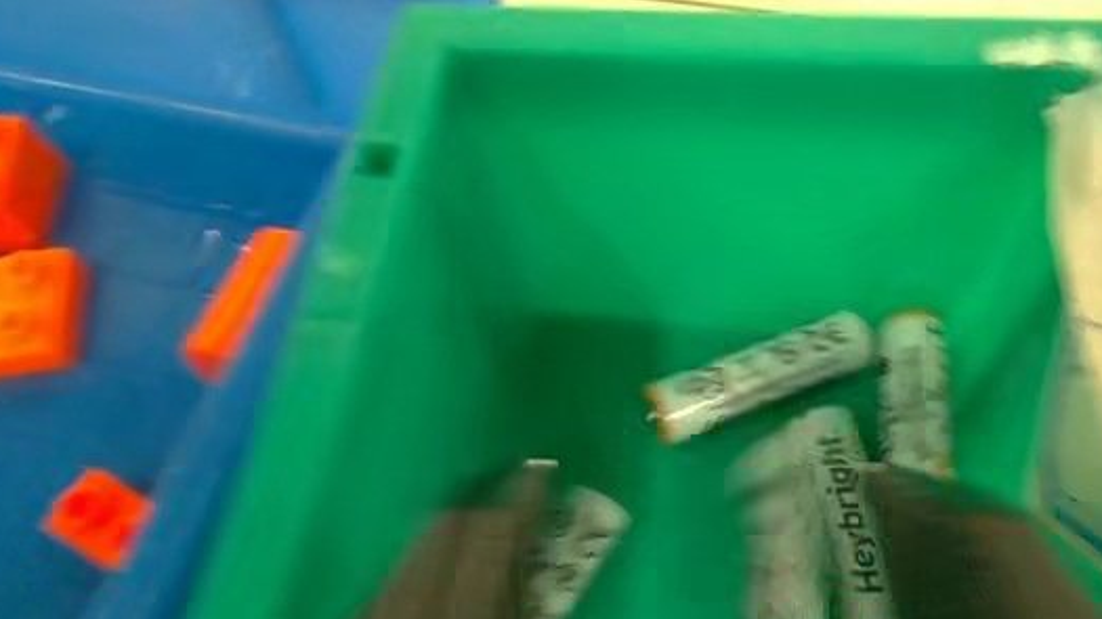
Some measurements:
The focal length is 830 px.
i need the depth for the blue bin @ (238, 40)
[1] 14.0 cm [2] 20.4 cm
2
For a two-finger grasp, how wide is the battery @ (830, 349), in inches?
0.5 in
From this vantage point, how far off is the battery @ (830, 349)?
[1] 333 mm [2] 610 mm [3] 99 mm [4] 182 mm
4
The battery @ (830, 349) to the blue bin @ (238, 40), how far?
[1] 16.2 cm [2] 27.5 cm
1
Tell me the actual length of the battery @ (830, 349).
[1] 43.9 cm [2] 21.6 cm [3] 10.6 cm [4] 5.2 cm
4
